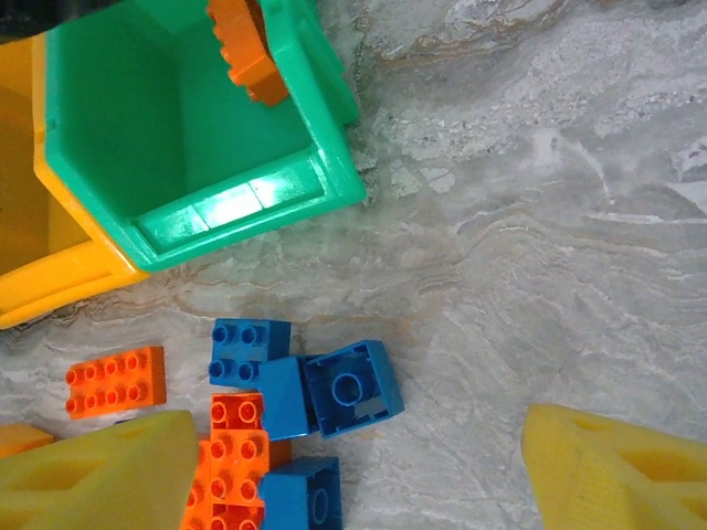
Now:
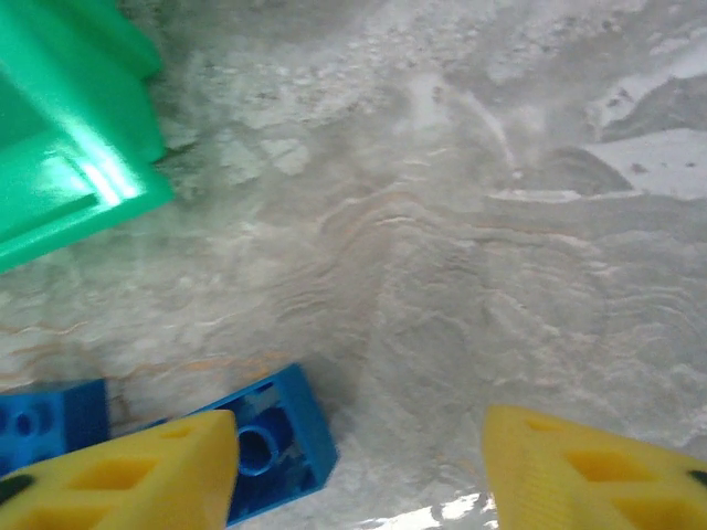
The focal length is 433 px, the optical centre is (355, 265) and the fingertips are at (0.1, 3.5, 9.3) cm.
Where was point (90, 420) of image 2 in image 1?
[281, 345]
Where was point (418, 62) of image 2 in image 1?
[541, 120]
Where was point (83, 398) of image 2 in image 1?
[279, 329]
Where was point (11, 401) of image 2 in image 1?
[238, 321]
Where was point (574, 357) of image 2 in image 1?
[650, 340]
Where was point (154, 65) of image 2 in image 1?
[355, 115]
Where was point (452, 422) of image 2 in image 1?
[544, 380]
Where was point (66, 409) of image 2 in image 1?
[271, 332]
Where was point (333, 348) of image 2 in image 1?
[458, 316]
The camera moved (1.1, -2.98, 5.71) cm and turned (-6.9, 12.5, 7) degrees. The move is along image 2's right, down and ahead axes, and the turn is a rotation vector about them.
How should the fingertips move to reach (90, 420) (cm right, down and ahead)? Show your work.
Same point in image 1: (281, 345)
Lens distortion: small
With the camera's turn undone = (281, 345) rotated by (6.9, -12.5, -7) degrees = (188, 310)
Shift in y = 310 - 420 = -110 px
Pixels from centre = 310 - 265 = 45 px
Depth = (focal length · move down - pixels from centre · move ahead) / shift = (433 · (-2.98) - 45 · 5.71) / (-110) = (-1290.34 - 256.95) / (-110) = -1547.29 / (-110) = 14.1 cm
Right of the camera = (x - centre x) · depth / focal length = (90 - 355) · 14.1 / 433 = -8.6 cm
Down from the camera = (y - centre y) · depth / focal length = (420 - 265) · 14.1 / 433 = 5.0 cm
Offset = (right, down, depth) - fingertips = (-8.6, 5.0, 14.1) - (0.1, 3.5, 9.3) = (-8.7, 1.5, 4.8) cm
Is that point where the fingertips would close? no
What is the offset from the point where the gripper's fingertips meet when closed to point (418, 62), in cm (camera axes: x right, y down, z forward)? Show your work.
Same point in image 1: (541, 120)
Lens distortion: small
With the camera's turn undone = (541, 120) rotated by (6.9, -12.5, -7) degrees = (422, 55)
Shift in y = 55 - 62 = -7 px, too small to triangulate
Depth ≈ 13.2 cm
Right of the camera = (x - centre x) · depth / focal length = (418 - 355) · 13.2 / 433 = 1.9 cm
Down from the camera = (y - centre y) · depth / focal length = (62 - 265) · 13.2 / 433 = -6.2 cm
Offset = (right, down, depth) - fingertips = (1.9, -6.2, 13.2) - (0.1, 3.5, 9.3) = (1.8, -9.7, 3.9) cm
Is that point where the fingertips would close? no
